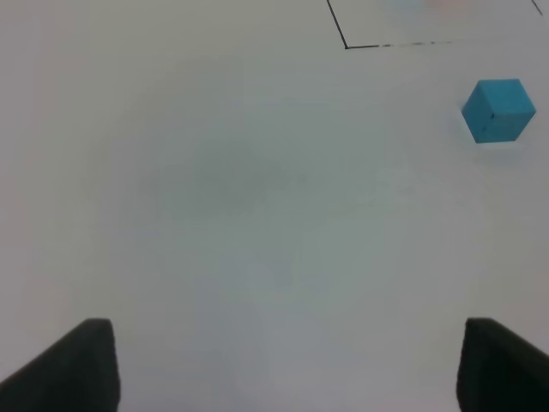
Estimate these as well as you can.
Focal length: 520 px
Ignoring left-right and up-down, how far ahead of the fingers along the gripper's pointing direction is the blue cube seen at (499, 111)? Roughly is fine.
Projected onto the approach axis, the distance from the fingertips to the blue cube seen at (499, 111) comes to 12 inches.

